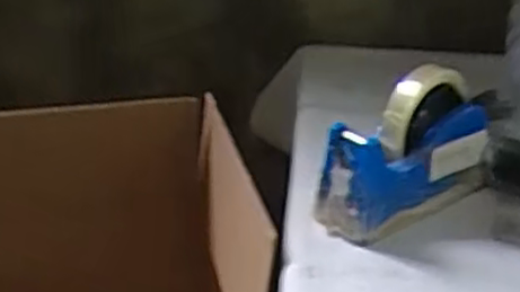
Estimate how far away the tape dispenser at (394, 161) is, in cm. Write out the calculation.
Edges: (314, 206), (488, 118)
Physical size ≈ 16.3 cm
Apparent size = √((488 − 314)² + (206 − 118)²) = 195 px
Focal length ≈ 820 px
Depth = focal length × physical size / apparent size = 820 × 16.3 / 195 = 68.5 cm
